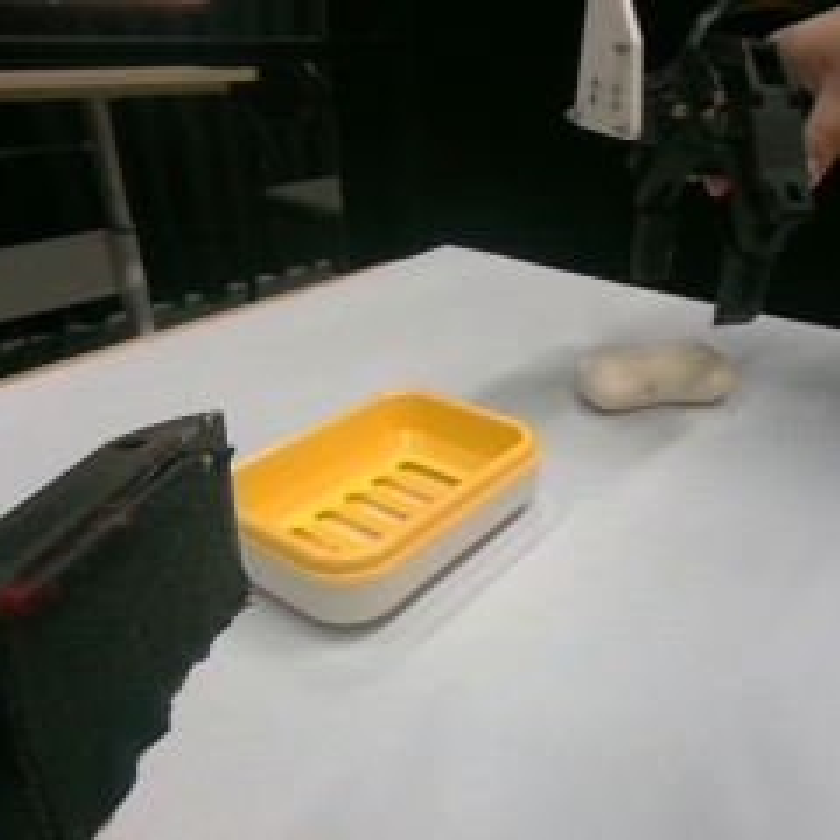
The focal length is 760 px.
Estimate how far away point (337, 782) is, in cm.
22.5
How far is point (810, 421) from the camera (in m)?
0.447
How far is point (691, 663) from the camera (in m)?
0.272
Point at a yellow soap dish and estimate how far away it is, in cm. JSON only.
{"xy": [379, 491], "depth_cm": 34.7}
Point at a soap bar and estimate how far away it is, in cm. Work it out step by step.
Position in the image: (670, 376)
Endpoints: (578, 383), (732, 369)
Size in pixels = sqrt((732 - 578)^2 + (383 - 369)^2) = 155 px
Real size ≈ 9.4 cm
Depth = focal length * real size / size in pixels = 760 * 9.4 / 155 = 46.1 cm
